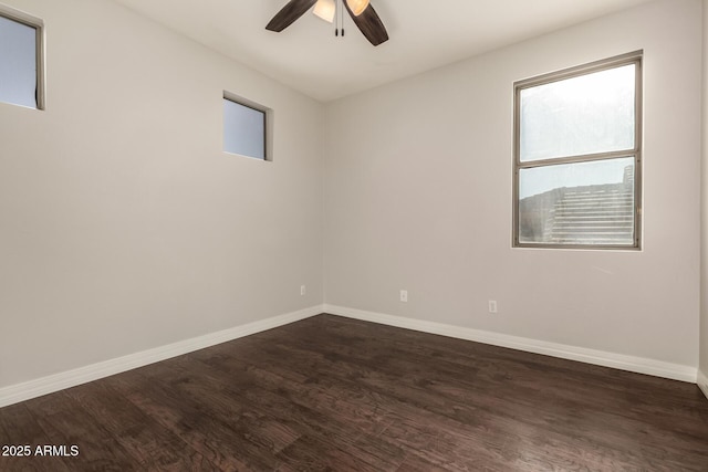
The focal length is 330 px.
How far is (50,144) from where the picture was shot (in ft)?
7.54

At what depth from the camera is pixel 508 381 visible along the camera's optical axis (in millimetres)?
2467

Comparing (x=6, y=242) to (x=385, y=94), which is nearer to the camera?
(x=6, y=242)

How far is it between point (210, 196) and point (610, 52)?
146 inches

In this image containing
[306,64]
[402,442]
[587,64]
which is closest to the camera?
[402,442]

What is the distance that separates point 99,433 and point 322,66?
11.6 ft

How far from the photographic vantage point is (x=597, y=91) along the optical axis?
2863 mm

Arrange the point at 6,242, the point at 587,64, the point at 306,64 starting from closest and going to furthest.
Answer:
1. the point at 6,242
2. the point at 587,64
3. the point at 306,64

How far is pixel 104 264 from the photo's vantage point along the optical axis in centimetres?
257

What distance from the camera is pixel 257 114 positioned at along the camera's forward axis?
3885 mm

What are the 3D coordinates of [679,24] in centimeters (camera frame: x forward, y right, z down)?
(248, 243, -158)

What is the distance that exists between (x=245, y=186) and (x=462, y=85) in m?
2.52

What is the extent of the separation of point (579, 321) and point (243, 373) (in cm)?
284

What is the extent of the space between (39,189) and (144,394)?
1558mm

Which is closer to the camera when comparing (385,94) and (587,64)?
(587,64)

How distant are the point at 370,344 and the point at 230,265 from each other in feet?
5.38

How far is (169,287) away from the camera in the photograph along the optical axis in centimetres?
297

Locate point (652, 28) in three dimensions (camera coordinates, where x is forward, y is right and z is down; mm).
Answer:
(2572, 2301, -1605)

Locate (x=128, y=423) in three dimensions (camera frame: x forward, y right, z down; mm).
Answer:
(1912, -1292, 1079)

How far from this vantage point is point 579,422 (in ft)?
6.36

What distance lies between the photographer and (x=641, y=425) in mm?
1911

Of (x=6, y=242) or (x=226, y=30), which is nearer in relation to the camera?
(x=6, y=242)

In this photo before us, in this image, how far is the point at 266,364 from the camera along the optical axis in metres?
2.80
